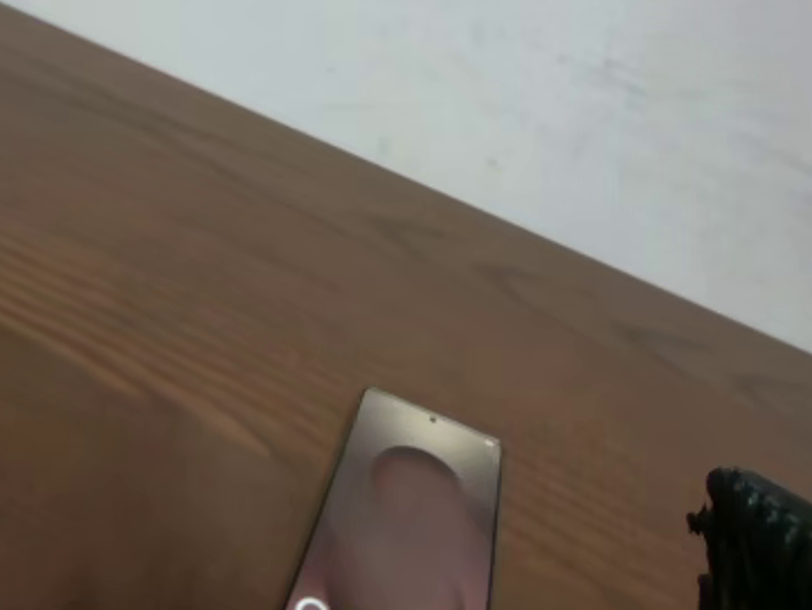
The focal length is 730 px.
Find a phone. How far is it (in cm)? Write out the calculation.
Location: (390, 590)
Edges: (318, 519), (489, 581)
Size in pixels = sqrt((489 - 318)^2 + (581 - 519)^2) = 182 px
True size: about 7.5 cm
Depth = focal length * true size / size in pixels = 730 * 7.5 / 182 = 30.1 cm
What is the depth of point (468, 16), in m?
0.57
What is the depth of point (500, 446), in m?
0.36
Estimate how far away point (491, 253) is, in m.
0.56
